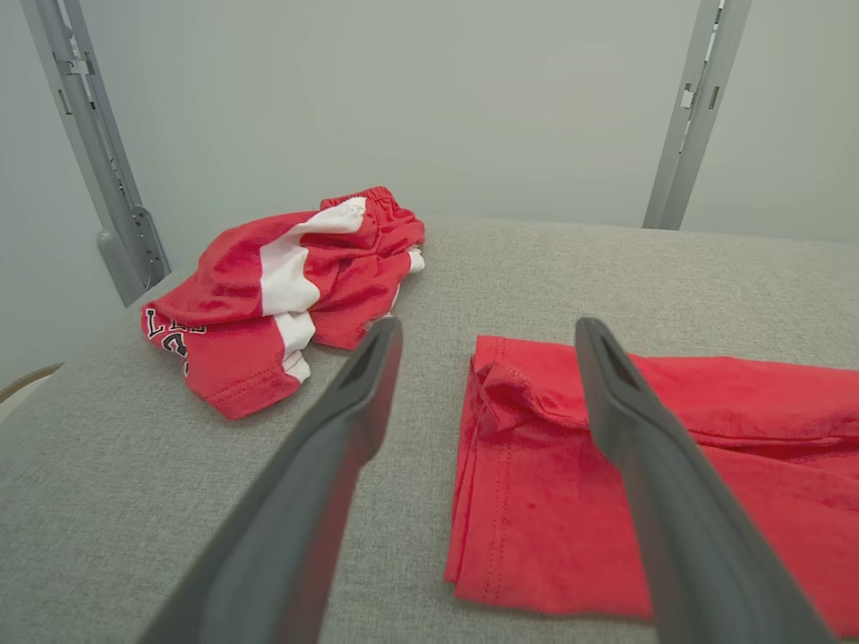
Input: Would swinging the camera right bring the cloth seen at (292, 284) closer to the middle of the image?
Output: No
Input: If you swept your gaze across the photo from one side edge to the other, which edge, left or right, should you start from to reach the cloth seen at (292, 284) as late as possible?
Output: Right
